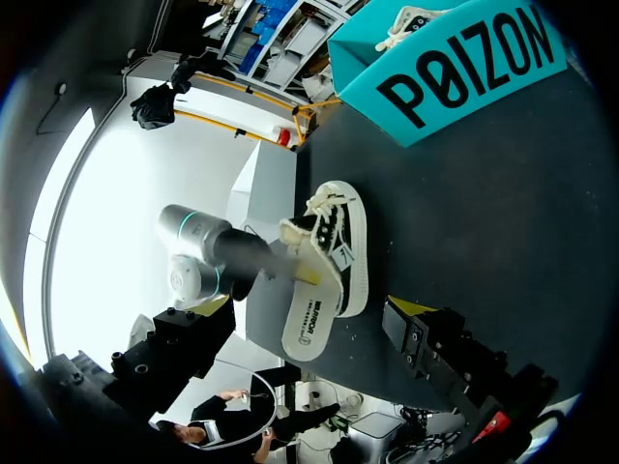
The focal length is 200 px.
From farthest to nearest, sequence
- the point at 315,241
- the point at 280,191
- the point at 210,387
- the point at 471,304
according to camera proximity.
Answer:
the point at 210,387, the point at 280,191, the point at 315,241, the point at 471,304

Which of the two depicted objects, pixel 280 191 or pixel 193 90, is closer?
pixel 280 191

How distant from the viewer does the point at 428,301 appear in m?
0.223

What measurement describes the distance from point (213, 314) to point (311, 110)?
2575 millimetres

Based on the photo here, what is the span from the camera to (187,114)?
1.228 meters

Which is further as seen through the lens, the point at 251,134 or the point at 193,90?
the point at 193,90

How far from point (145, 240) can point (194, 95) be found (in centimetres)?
165.0

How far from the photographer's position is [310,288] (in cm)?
30.8

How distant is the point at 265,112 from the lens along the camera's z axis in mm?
2055

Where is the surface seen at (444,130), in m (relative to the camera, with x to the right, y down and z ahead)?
(0.208, -0.155, 0.240)

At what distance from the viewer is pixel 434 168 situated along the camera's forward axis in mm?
252

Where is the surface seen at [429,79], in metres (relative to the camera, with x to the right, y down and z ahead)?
(0.148, -0.186, 0.168)

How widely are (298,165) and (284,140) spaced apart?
1736 mm

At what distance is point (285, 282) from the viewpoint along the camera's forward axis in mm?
557

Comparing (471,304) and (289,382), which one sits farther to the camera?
(289,382)

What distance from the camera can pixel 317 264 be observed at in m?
0.314

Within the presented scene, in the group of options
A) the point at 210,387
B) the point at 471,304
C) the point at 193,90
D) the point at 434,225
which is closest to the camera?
the point at 471,304

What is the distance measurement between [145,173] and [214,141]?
80.3cm

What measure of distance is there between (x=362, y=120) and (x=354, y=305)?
1.316 feet

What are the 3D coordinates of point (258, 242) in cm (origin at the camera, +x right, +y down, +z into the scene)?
(-8.6, 2.1, 33.3)

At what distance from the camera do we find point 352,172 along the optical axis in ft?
1.366

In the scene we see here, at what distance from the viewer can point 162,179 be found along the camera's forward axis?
148.9 cm

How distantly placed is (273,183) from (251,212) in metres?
0.123
